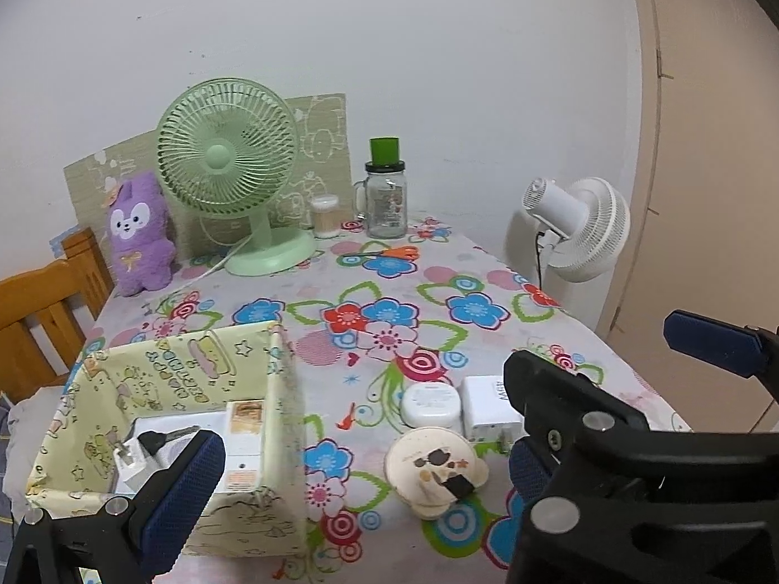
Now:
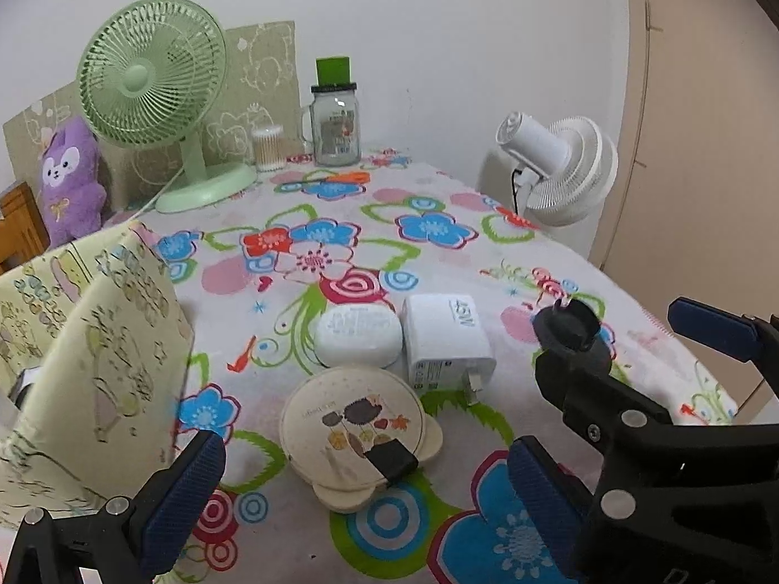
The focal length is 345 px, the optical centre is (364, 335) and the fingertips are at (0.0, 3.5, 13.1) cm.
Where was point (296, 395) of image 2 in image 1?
[393, 447]
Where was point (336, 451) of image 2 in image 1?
[425, 483]
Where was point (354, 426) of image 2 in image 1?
[435, 466]
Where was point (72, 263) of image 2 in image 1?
[211, 345]
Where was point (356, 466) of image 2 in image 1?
[438, 491]
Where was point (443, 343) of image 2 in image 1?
[489, 413]
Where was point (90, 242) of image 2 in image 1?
[229, 331]
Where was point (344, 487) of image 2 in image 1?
[431, 504]
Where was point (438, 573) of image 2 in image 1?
[488, 553]
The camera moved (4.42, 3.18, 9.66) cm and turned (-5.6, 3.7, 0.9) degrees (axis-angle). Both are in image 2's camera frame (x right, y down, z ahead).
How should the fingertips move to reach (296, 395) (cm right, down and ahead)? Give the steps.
Match in image 1: (393, 447)
Lens distortion: small
Without the rotation = (393, 447) rotated by (5.6, -3.7, -0.9) degrees = (372, 410)
Shift in x = 372 - 296 = 76 px
Pixels from centre = 372 - 364 = 8 px
Depth = (focal length × move right - pixels from centre × move ahead) / shift = (345 × 4.42 - 8 × 9.66) / 76 = (1524.9 - 77.28) / 76 = 1447.62 / 76 = 19.0 cm
Right of the camera = (x - centre x) × depth / focal length = (296 - 364) × 19.0 / 345 = -3.7 cm
Down from the camera = (y - centre y) × depth / focal length = (395 - 335) × 19.0 / 345 = 3.3 cm
Offset = (right, down, depth) - fingertips = (-3.7, 3.3, 19.0) - (0.0, 3.5, 13.1) = (-3.7, -0.2, 5.9) cm
Is that point where the fingertips would close? no
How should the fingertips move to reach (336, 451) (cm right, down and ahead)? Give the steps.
Match in image 1: (425, 483)
Lens distortion: too large to triangulate
Depth ≈ 15.5 cm
Right of the camera ≈ -1.3 cm
Down from the camera ≈ 5.5 cm
Offset = (right, down, depth) - fingertips = (-1.3, 5.5, 15.5) - (0.0, 3.5, 13.1) = (-1.3, 2.0, 2.4) cm
Is that point where the fingertips would close? no
